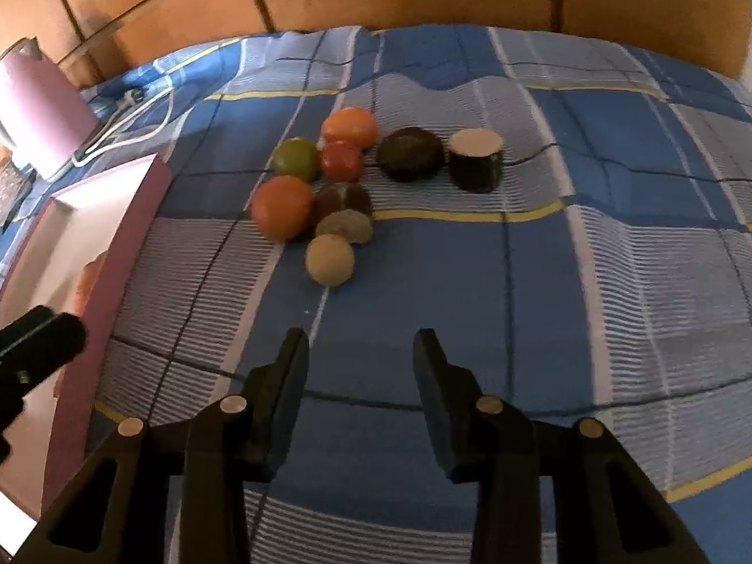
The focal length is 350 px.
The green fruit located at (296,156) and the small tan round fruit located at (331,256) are 8.8 cm apart.
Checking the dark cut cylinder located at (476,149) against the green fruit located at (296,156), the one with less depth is the dark cut cylinder.
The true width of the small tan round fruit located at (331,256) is 2.4 cm.
